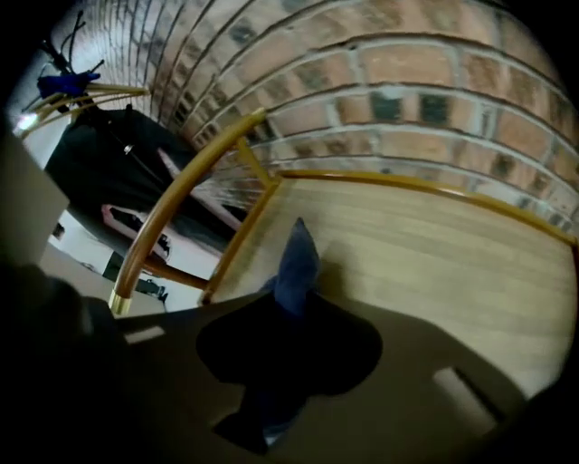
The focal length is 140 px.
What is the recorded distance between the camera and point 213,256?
0.56m

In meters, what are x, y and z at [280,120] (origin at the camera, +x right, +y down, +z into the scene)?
(-0.020, -0.217, 0.233)

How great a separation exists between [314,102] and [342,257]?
0.800 ft

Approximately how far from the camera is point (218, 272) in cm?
22.8

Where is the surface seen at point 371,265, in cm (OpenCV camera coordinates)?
(8.6, 3.9, 13.0)

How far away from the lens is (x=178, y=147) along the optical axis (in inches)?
16.70

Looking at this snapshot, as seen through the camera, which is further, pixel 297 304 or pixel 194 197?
pixel 194 197

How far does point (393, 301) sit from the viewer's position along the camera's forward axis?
0.335 feet

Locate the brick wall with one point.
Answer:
(406, 100)

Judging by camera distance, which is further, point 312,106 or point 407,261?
point 312,106

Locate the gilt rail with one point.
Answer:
(172, 197)

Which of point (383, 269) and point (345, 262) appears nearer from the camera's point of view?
point (383, 269)

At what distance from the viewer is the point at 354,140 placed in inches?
8.29

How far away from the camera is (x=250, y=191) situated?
0.61 metres

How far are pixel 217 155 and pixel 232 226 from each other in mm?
534

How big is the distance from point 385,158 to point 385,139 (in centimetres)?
4.0

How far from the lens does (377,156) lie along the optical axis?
21.4 centimetres

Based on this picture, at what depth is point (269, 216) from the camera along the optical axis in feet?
0.84

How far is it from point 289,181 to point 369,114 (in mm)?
191
